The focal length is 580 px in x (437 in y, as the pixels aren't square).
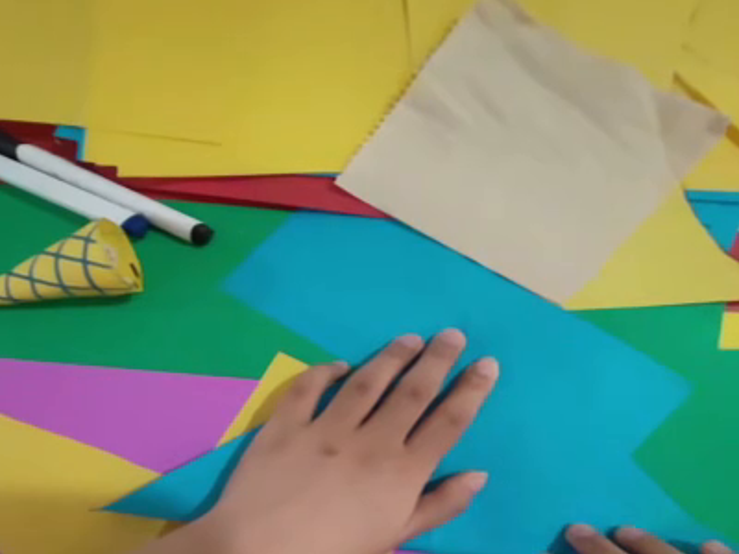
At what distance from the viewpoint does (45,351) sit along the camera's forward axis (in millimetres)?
265

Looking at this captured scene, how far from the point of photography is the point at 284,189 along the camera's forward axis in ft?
0.955

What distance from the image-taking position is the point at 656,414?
0.253 m

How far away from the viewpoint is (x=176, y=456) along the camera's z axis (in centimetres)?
23.7

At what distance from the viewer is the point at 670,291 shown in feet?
0.912

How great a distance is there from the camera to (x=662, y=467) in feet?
0.792

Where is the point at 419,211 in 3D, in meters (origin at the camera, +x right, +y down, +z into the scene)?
(0.022, -0.034, 0.285)

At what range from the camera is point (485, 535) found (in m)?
0.223

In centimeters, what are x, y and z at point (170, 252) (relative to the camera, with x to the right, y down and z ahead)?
(-9.2, -1.2, 28.5)

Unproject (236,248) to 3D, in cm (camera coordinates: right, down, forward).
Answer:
(-6.2, -1.4, 28.6)

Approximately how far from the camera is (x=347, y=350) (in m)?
0.261

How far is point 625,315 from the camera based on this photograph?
0.272 meters
